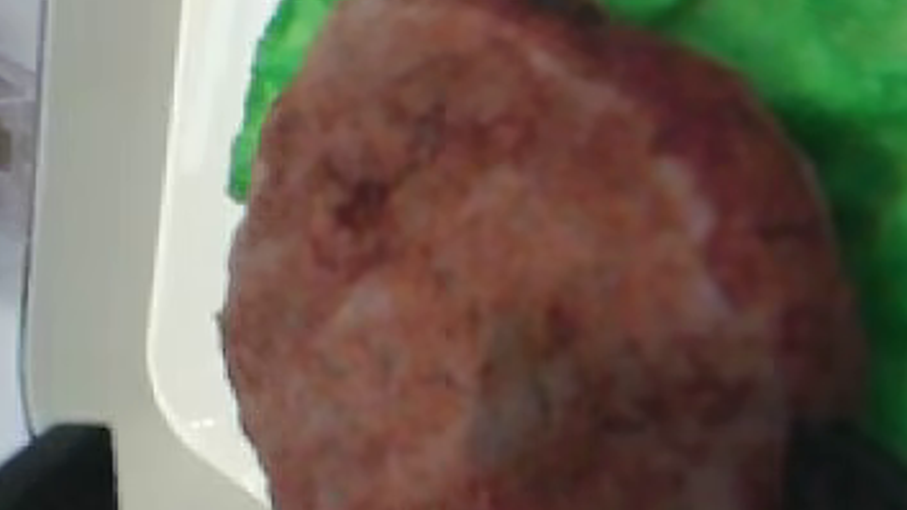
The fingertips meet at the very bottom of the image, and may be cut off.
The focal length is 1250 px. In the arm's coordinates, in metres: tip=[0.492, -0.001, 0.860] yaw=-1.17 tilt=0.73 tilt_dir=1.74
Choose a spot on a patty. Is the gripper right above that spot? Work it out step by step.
Patty: pixel (539, 311)
Spot straight below the gripper: (574, 441)
Offset right in the picture ~ -0.006 m
Offset up in the picture ~ 0.013 m
Picture right, in the arm's axes = (cos(yaw), sin(yaw)) = (cos(-1.17), sin(-1.17)) = (0.390, -0.921)
Picture up, in the arm's axes = (-sin(yaw), cos(yaw)) = (0.921, 0.390)
Move = offset right * picture right + offset up * picture up = -0.006 * (0.390, -0.921) + 0.013 * (0.921, 0.390) = (0.010, 0.011) m
Goal = tip + move = (0.492, -0.001) + (0.010, 0.011) = (0.502, 0.010) m
Distance to move = sqrt(0.010**2 + 0.011**2) = 0.015 m
Lined up (within 0.02 m)? 0.015 < 0.02, so yes
